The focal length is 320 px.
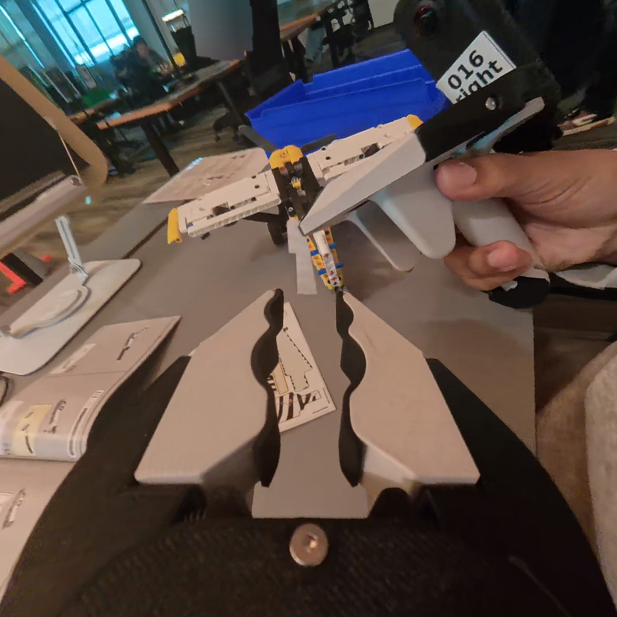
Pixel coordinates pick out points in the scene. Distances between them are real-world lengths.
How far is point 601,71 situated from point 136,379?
232.0 cm

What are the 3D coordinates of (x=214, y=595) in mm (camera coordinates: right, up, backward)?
(-13, -40, -43)

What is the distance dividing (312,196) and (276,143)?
0.291 m

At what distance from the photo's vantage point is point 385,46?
4384mm

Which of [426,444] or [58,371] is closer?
[426,444]

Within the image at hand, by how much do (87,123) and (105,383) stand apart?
4.904m

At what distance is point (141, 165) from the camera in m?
4.236

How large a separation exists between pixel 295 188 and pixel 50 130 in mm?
333

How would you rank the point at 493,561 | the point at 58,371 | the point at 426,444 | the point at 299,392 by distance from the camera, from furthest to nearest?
the point at 58,371, the point at 299,392, the point at 426,444, the point at 493,561

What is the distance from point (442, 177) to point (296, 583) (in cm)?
16.4

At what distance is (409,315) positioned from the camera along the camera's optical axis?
0.285 metres

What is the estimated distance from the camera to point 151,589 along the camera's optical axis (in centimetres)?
4.4

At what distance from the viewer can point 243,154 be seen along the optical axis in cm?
77.5

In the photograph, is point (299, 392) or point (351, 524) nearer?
point (351, 524)

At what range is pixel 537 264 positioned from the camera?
19.5 cm

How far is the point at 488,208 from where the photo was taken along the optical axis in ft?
0.610

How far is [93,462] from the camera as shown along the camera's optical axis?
65 mm

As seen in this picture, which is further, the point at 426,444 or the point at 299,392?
the point at 299,392

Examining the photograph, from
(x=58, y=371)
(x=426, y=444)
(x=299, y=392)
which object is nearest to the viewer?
(x=426, y=444)

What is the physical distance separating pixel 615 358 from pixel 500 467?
7.18 inches

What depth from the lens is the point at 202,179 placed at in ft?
2.426

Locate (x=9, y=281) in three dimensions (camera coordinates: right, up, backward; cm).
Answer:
(-247.5, 21.8, -275.3)

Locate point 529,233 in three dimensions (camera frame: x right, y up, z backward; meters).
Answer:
(0.134, 0.045, -0.197)
